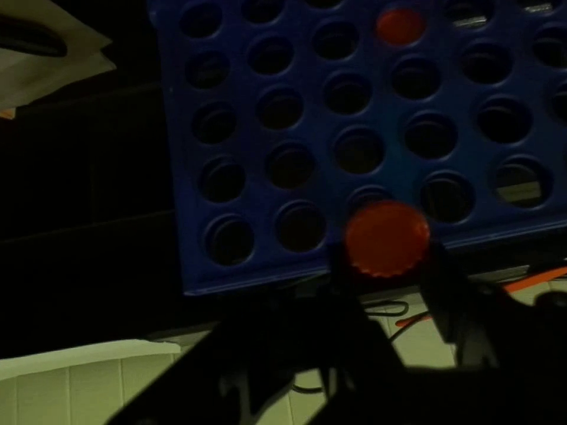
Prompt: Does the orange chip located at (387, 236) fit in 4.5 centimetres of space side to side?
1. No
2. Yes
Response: 2

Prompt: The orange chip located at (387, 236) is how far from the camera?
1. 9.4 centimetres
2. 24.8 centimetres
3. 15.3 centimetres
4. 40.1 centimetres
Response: 3

